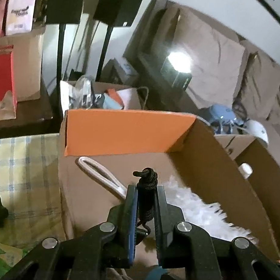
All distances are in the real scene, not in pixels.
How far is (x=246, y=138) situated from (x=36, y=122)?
2.154 feet

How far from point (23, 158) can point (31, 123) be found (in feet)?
1.139

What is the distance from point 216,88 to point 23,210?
1.019 metres

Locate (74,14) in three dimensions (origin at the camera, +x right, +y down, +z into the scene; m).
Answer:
(-0.240, -0.454, 0.535)

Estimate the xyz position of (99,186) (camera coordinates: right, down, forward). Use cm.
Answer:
(-6.3, 7.1, 27.6)

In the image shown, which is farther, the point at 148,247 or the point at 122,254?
the point at 148,247

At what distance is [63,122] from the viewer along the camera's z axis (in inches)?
9.25

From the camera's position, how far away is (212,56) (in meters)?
0.879

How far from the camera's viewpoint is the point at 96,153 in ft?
1.034

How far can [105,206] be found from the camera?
256mm

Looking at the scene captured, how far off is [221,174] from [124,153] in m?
0.176

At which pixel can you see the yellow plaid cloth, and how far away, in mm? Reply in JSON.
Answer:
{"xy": [3, 167], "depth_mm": 240}

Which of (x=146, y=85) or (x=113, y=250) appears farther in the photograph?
(x=146, y=85)

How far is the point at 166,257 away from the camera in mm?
64

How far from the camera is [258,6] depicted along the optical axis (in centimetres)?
96.0

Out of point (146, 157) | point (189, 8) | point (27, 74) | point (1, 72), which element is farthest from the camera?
point (189, 8)

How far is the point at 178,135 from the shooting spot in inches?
13.98

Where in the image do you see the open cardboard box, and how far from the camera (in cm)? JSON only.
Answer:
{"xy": [122, 131], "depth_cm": 30.1}

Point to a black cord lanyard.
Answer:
(146, 191)

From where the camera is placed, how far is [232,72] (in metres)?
0.987
